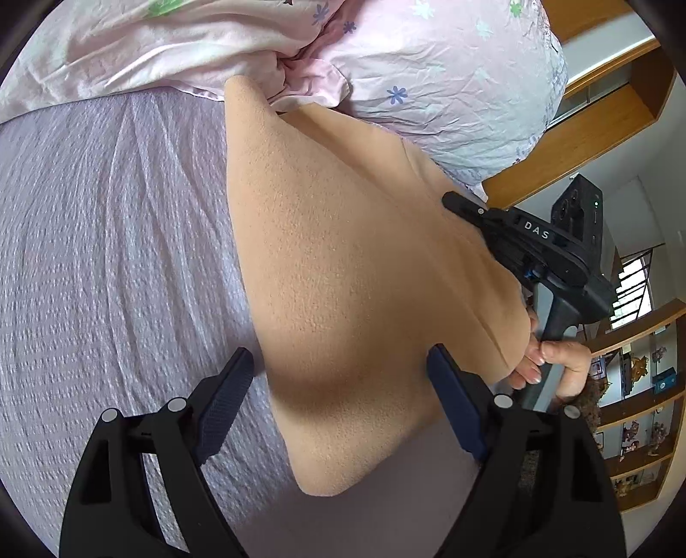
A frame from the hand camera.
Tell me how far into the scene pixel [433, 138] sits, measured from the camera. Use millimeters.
Looks like 314 mm.
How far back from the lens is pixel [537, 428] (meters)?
0.055 m or so.
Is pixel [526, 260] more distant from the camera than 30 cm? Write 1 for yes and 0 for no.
0
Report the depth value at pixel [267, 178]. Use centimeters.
The depth is 12.4 cm.
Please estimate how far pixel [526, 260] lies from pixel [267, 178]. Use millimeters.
Roughly 198 mm.
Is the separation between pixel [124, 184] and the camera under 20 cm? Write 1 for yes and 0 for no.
1
